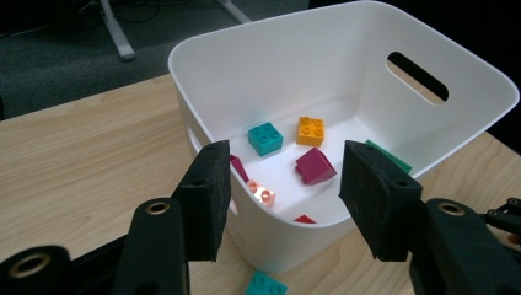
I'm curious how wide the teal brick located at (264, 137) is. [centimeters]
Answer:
3.7
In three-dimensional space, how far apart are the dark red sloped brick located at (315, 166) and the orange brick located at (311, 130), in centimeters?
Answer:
5.6
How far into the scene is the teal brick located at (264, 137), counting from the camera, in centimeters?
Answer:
31.8
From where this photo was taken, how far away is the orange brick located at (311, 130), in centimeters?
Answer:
33.5
